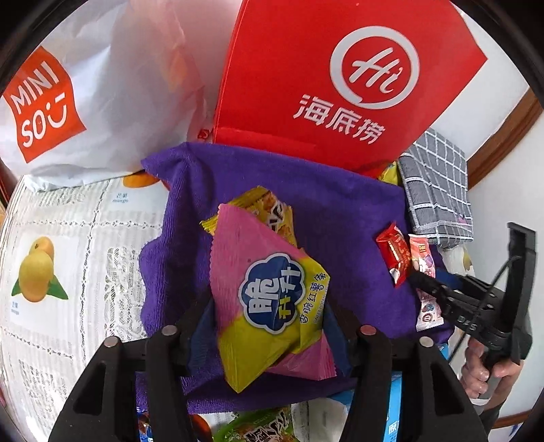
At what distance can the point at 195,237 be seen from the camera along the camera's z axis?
15.9 centimetres

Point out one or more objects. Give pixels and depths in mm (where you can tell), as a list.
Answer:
- orange label (47, 107)
- white circular logo (340, 85): 130 mm
- blue cloud logo (272, 306): 96 mm
- fuzzy purple towel (340, 218): 225 mm

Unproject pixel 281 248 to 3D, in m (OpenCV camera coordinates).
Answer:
(0.006, 0.006, 0.106)

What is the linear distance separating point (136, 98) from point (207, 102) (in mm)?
133

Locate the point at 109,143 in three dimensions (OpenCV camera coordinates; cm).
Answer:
(-12.4, -7.2, 11.7)

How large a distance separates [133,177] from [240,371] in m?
0.195

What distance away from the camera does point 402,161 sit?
239mm

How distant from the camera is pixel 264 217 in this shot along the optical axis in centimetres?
12.9

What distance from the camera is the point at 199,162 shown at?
164 mm

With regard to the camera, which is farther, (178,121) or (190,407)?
(178,121)

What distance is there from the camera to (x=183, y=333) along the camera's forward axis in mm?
71

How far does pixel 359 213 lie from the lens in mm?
237

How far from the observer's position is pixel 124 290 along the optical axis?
132 millimetres

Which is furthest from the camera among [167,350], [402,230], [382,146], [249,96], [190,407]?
[402,230]

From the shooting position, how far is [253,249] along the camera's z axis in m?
0.105

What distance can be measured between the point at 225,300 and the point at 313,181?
16.2 cm

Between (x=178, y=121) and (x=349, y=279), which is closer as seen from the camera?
(x=178, y=121)
